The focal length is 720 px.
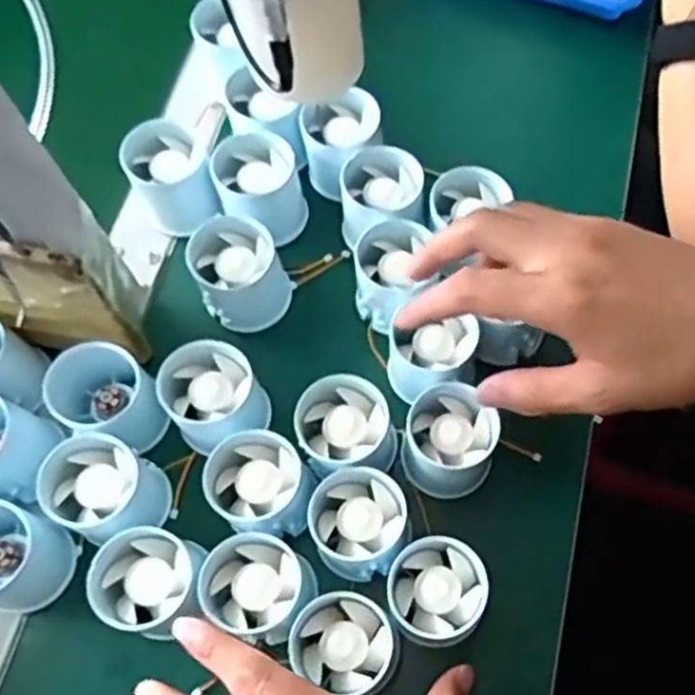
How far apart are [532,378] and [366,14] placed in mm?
456

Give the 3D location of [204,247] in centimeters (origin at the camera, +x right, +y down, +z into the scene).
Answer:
(-8.5, -5.9, 47.8)

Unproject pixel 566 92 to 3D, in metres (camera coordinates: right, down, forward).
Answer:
(0.193, -0.220, 0.644)

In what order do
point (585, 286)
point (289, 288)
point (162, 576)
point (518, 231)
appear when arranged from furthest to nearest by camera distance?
point (289, 288) → point (162, 576) → point (518, 231) → point (585, 286)

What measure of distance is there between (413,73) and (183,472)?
0.432 meters

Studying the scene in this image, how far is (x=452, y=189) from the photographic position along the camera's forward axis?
1.592 ft

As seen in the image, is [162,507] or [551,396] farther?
[162,507]

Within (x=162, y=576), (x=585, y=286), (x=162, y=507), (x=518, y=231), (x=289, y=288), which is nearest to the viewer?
(x=585, y=286)

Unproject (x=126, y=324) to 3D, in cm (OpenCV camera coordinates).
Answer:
(-12.5, -1.1, 45.0)

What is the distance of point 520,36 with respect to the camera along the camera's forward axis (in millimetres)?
630

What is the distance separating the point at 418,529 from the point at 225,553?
0.363ft

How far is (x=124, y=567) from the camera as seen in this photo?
393 mm

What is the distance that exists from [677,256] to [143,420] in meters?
0.311

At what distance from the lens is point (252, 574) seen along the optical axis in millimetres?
380

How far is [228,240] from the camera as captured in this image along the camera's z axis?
1.573ft

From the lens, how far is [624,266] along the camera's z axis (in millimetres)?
302

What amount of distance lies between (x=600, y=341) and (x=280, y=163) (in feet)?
0.919

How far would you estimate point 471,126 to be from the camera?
2.298 feet

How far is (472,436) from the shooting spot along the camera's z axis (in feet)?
1.321

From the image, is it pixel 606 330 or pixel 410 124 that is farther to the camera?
pixel 410 124

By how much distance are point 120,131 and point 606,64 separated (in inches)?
21.88

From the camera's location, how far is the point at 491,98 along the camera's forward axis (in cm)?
67.7

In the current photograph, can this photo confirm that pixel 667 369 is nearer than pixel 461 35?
Yes
